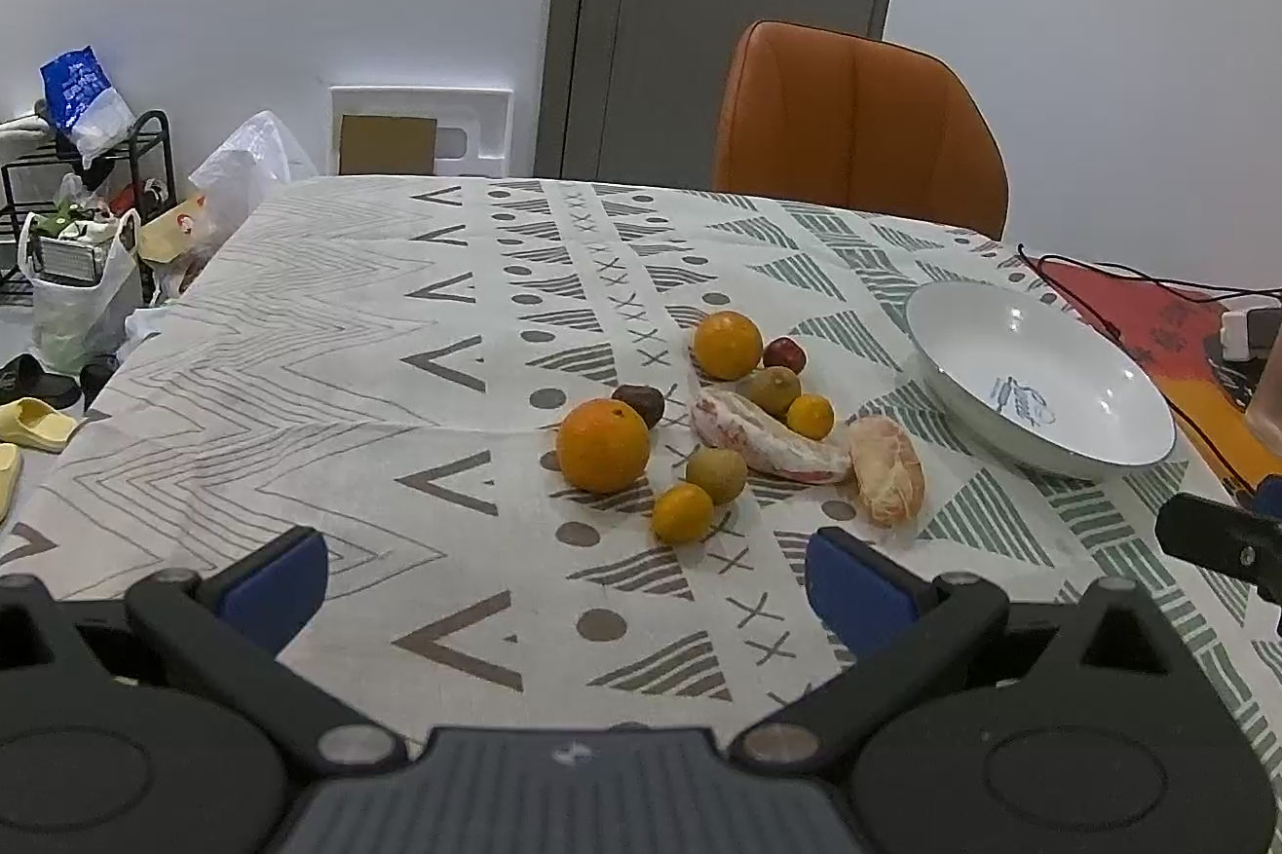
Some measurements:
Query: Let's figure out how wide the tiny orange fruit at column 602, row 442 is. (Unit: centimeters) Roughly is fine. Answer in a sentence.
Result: The tiny orange fruit at column 602, row 442 is roughly 4 centimeters across.
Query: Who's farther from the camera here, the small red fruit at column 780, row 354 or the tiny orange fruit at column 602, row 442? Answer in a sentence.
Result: Measured from the camera, the farther of the small red fruit at column 780, row 354 and the tiny orange fruit at column 602, row 442 is the small red fruit.
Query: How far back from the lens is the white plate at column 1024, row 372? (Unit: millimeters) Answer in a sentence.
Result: Relative to the camera, the white plate at column 1024, row 372 sits at a depth of 445 millimeters.
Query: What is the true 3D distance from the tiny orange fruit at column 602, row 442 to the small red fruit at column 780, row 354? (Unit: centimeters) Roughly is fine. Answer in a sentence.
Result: The tiny orange fruit at column 602, row 442 and the small red fruit at column 780, row 354 are 15 centimeters apart.
